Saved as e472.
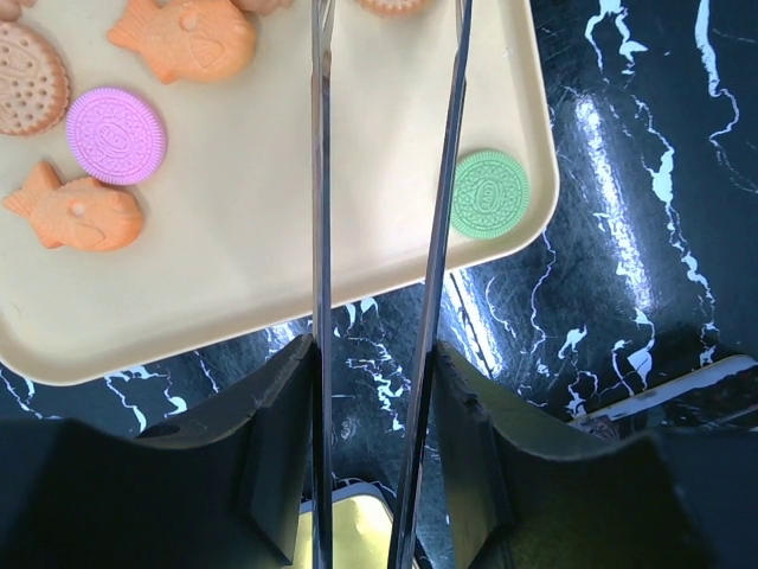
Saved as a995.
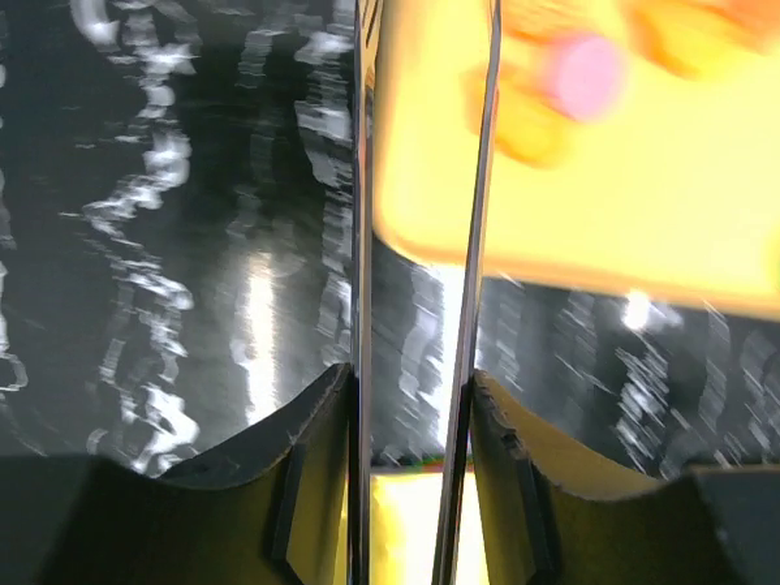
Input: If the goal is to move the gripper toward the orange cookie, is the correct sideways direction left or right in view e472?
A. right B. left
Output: B
